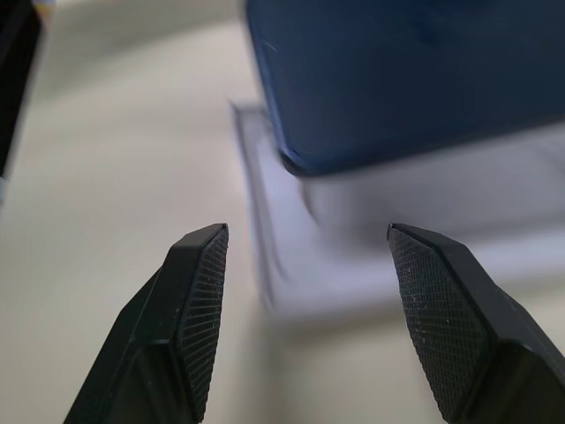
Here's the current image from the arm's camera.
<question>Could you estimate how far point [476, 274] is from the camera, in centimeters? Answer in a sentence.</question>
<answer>Point [476, 274] has a depth from the camera of 6.8cm.</answer>
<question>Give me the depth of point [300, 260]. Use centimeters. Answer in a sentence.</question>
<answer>Looking through the camera, point [300, 260] is about 14.0cm away.</answer>
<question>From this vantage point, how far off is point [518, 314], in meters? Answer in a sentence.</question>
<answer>Point [518, 314] appears at a camera distance of 0.060m.</answer>
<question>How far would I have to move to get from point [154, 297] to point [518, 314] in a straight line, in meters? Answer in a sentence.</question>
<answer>Measured in 3D, the distance from point [154, 297] to point [518, 314] is 0.065m.</answer>
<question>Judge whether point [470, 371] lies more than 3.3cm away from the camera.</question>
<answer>yep</answer>
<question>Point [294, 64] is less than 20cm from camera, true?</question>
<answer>yep</answer>
